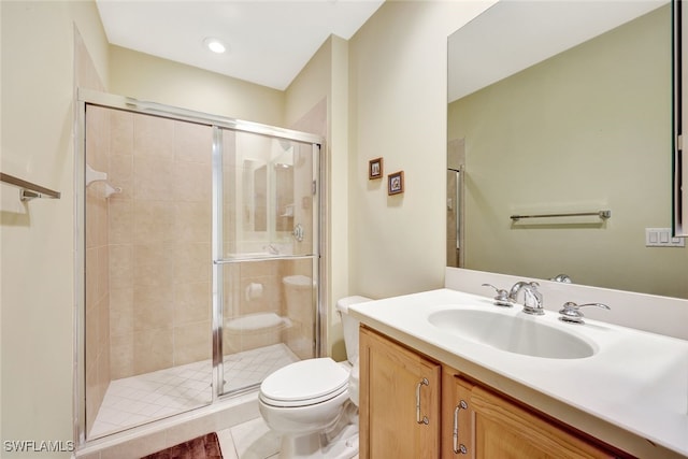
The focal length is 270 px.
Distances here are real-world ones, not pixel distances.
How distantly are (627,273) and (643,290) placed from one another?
0.18 feet

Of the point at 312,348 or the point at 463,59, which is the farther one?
the point at 312,348

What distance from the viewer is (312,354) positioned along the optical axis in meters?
2.05

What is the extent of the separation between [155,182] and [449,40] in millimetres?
2263

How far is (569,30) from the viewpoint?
3.03 ft

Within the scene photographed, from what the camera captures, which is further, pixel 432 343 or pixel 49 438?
pixel 49 438

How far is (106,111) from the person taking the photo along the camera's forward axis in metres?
1.87

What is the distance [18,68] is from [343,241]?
1.64m

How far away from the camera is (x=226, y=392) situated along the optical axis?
1.72m

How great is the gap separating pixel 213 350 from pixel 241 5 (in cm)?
218

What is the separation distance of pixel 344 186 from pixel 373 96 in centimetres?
63

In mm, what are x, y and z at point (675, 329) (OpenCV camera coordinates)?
(873, 263, 709)

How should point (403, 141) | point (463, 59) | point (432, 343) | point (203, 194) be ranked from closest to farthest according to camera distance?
1. point (432, 343)
2. point (463, 59)
3. point (403, 141)
4. point (203, 194)

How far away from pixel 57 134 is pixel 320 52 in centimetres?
170

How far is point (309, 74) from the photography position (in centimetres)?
224

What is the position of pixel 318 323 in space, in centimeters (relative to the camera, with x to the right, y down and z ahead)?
(-19, 71, 205)

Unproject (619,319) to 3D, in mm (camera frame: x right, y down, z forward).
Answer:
(813, 266, 794)

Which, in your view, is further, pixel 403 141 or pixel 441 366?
pixel 403 141

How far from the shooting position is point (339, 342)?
199 centimetres

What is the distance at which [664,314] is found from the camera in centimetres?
72

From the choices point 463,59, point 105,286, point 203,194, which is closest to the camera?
point 463,59

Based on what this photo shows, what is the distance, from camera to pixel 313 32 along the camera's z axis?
1.91 m

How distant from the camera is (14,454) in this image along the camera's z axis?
0.75 metres
